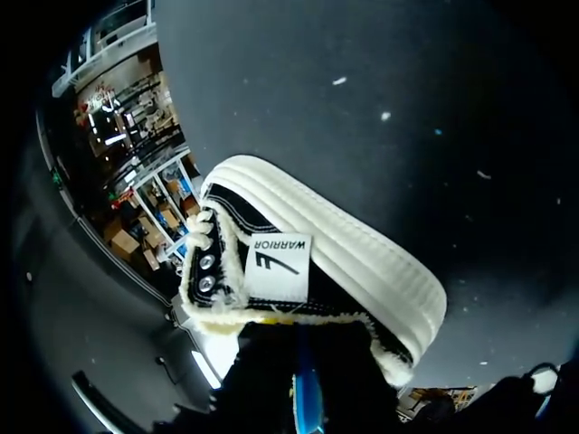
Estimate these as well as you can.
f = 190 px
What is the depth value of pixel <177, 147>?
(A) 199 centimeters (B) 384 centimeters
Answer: A
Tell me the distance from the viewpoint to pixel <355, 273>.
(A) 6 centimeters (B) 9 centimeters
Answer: B
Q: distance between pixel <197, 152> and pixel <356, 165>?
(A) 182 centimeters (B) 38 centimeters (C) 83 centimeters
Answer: B
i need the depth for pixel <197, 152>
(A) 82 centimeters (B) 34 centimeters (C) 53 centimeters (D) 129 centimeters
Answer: B
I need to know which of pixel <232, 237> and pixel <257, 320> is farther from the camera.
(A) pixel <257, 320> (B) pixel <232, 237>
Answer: B
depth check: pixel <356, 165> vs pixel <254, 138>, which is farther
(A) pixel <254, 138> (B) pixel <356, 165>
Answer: A
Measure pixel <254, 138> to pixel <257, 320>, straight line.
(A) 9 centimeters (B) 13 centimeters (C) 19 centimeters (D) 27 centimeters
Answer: B
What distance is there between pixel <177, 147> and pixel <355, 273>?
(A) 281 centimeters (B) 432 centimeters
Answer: A
